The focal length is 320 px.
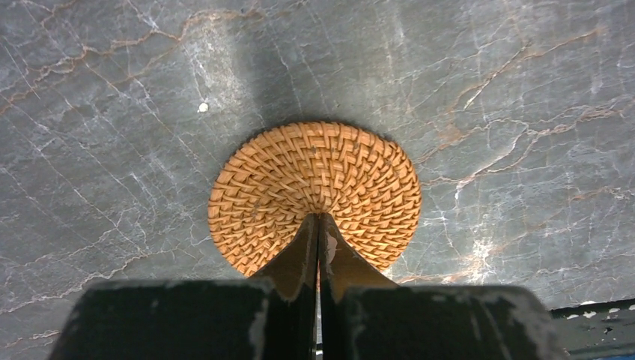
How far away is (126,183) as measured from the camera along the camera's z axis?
0.14 meters

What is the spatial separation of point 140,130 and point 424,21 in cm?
11.8

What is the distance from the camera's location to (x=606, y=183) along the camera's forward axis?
16.6cm

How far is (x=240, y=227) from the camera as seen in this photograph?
14.8 cm

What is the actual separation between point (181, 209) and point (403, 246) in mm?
109

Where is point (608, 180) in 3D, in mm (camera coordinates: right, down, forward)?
(147, 0, 165)

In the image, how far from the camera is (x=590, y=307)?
218mm

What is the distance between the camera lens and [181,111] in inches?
5.02

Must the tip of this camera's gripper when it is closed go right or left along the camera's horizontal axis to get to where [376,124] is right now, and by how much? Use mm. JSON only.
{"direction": "right", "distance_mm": 25}

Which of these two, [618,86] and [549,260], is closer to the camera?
[618,86]

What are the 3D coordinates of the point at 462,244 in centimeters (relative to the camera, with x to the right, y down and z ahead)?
(7.7, 3.5, 17.7)

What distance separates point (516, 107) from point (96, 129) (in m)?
0.17

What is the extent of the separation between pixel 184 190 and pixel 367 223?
0.279ft

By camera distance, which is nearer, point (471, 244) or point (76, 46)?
point (76, 46)

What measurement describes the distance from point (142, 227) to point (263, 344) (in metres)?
0.14

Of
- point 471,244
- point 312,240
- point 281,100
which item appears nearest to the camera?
point 312,240

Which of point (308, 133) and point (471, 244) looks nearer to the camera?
point (308, 133)

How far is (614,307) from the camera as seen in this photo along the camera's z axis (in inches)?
8.64

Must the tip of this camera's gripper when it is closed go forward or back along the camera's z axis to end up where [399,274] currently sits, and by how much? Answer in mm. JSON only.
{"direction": "forward", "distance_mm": 34}

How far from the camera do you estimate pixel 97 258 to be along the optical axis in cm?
15.8

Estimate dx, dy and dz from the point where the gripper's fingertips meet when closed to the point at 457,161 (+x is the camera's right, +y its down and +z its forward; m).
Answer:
(0.065, -0.028, 0.002)

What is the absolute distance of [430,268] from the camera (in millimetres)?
184

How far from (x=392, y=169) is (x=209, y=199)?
8.1 centimetres

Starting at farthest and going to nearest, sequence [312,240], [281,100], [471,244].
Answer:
[471,244] → [281,100] → [312,240]

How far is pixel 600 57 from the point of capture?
133 mm

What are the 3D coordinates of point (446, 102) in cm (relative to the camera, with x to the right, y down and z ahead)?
(5.2, -3.3, 13.6)

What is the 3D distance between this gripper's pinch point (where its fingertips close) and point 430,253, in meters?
0.07
